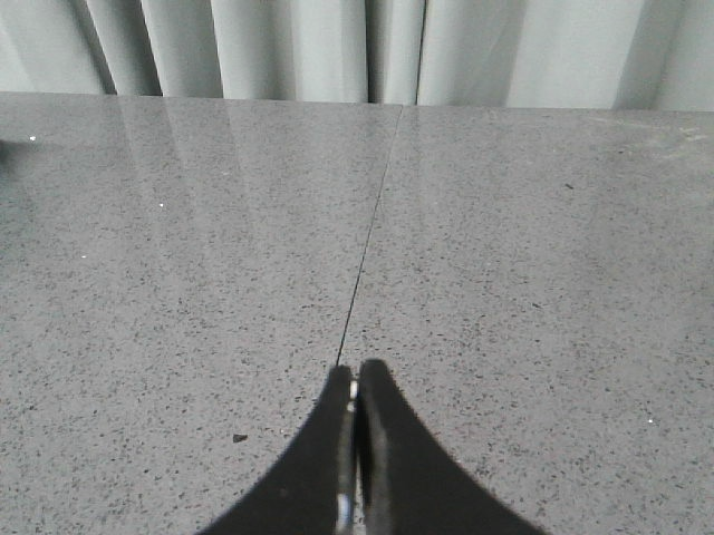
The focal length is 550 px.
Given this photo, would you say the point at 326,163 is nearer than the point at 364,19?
Yes

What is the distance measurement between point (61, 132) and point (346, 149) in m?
0.333

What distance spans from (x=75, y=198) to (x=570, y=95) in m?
0.550

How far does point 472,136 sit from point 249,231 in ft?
0.910

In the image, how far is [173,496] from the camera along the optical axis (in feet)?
0.877

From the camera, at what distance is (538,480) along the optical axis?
268 mm

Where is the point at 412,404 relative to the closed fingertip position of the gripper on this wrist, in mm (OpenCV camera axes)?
(30, 52, 191)

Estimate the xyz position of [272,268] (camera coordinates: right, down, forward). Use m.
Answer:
(-0.061, 0.010, 0.414)

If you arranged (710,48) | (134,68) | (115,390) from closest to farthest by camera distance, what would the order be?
(115,390)
(710,48)
(134,68)

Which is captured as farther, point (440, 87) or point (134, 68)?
point (134, 68)

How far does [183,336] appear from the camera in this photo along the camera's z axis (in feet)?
1.172

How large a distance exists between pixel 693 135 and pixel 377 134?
32.9 centimetres

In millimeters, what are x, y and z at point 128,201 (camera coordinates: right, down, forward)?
(-204, -49, 502)

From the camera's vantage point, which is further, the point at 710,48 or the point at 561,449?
the point at 710,48

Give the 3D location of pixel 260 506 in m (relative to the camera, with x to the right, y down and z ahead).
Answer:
(-0.011, 0.030, 0.066)

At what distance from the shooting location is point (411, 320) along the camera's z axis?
363 millimetres

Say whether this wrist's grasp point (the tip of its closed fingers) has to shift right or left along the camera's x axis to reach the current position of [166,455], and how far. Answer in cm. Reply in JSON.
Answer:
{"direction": "left", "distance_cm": 9.9}

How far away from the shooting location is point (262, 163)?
0.558 m

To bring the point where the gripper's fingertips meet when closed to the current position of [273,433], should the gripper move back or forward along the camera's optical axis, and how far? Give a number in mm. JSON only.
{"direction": "forward", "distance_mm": 178}

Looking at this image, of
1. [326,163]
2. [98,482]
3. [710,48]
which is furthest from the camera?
[710,48]

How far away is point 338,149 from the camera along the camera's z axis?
579 mm

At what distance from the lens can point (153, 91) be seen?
29.63 inches

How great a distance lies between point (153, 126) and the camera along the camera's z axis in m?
0.640

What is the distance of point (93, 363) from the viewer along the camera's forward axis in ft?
1.113

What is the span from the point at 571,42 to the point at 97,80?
23.42 inches

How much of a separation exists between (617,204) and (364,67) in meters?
0.343

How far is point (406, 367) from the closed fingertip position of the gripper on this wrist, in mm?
218
